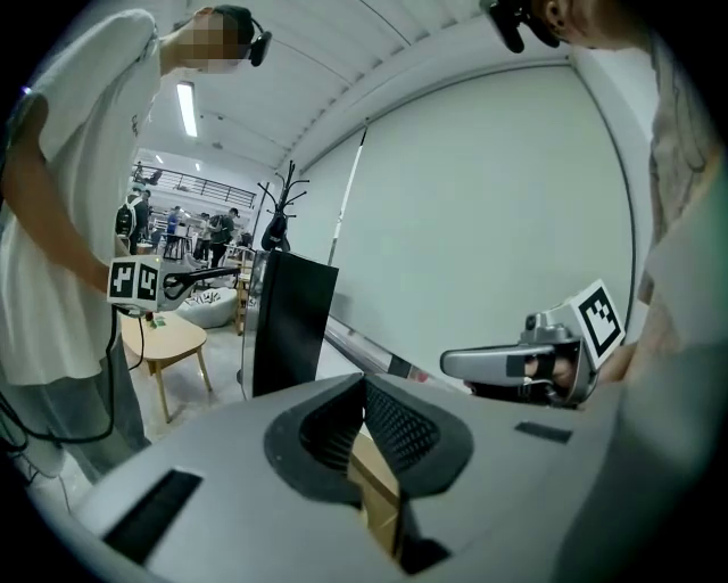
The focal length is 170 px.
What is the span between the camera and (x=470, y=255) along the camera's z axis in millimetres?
666

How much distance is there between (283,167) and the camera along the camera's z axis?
2.670m

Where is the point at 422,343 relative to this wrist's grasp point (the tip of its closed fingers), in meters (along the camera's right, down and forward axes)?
(0.271, 0.191, 0.671)

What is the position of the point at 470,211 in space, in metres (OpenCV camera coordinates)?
(0.484, -0.369, 0.672)

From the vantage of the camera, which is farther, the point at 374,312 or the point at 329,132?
the point at 329,132

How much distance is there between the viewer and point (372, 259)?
3.567 ft

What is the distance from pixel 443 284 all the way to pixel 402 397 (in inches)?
29.71

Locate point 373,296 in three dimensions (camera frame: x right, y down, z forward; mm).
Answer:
(58, 27, 1040)

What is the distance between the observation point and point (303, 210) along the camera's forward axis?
213.7 centimetres

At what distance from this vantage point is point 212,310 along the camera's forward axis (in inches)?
63.93

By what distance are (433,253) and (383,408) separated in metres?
0.817

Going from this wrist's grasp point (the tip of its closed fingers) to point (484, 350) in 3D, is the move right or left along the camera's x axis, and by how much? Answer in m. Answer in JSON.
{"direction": "right", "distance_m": 0.106}

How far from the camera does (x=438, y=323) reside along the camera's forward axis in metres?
0.738

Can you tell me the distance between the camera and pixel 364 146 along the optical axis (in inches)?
52.35

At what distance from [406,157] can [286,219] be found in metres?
0.942

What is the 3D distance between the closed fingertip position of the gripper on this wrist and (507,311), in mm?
687

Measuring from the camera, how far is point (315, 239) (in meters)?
1.709

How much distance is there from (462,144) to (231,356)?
243.2cm

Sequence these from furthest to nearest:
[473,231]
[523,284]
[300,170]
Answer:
[300,170] > [473,231] > [523,284]

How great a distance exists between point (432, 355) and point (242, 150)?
4207mm

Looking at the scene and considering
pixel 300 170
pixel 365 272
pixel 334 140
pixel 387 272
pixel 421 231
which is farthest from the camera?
pixel 300 170

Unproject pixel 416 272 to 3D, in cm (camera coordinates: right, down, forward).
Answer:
(26.8, -9.9, 85.1)

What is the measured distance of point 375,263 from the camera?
1060 millimetres

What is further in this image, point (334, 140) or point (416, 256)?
point (334, 140)

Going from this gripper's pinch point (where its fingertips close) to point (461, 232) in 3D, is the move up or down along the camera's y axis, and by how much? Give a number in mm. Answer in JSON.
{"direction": "up", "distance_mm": 323}

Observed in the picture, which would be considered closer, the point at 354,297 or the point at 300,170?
the point at 354,297

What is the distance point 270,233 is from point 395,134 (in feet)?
3.985
